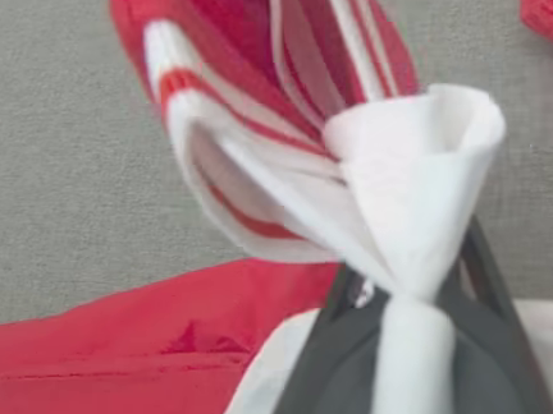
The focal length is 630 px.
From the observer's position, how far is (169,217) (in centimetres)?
32.6

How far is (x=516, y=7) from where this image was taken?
0.851ft

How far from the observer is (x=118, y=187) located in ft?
1.179

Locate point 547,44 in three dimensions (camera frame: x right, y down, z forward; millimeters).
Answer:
(112, -69, 245)

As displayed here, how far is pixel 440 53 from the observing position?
27.1 cm

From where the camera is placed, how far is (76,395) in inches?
11.42

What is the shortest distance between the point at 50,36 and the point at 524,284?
360 millimetres

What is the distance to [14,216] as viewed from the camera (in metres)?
0.401

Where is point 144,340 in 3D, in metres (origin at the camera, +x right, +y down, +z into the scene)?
(-0.054, 0.056, 0.288)

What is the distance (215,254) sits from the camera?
11.77 inches

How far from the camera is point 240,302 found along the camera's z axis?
0.267 metres

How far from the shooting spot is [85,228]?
0.364 metres

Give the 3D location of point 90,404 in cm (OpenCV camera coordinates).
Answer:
(-7.5, 8.1, 28.6)
